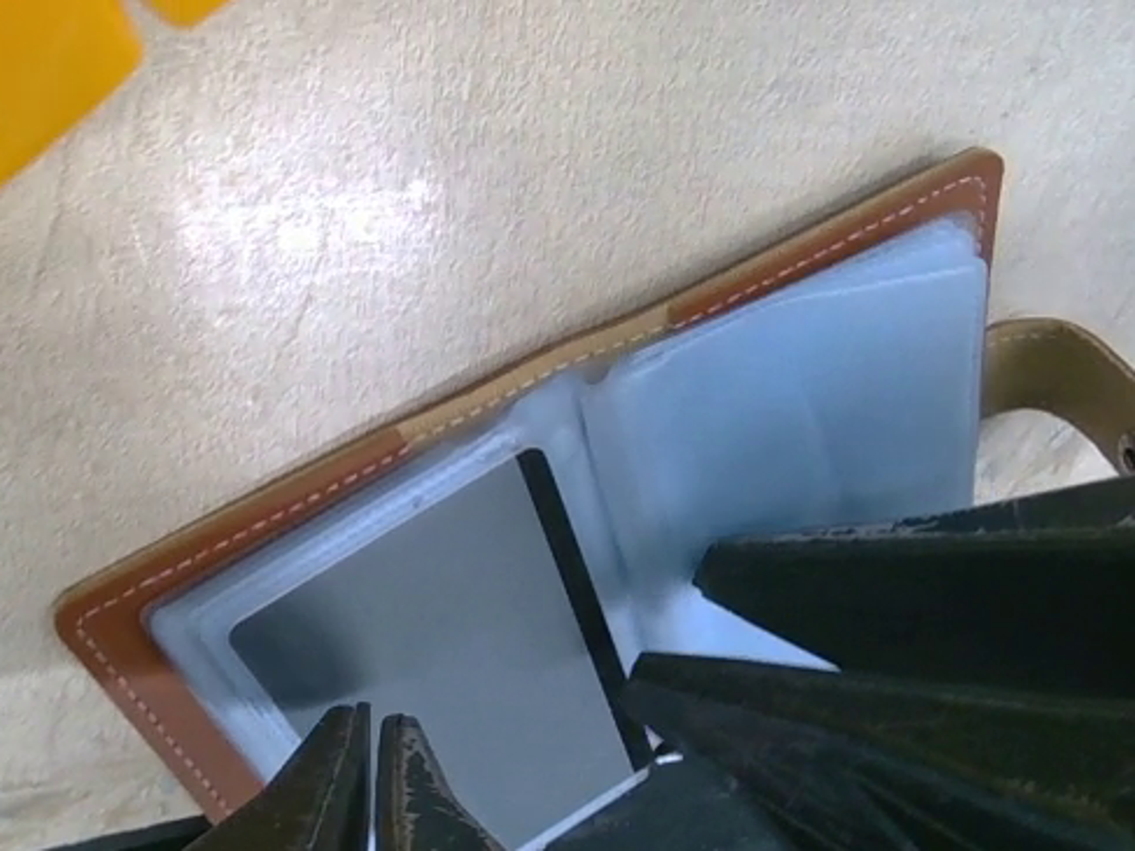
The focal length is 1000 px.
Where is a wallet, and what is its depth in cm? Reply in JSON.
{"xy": [450, 579], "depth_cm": 15.6}
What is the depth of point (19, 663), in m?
0.148
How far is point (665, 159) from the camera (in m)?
0.140
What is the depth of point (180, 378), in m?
0.132
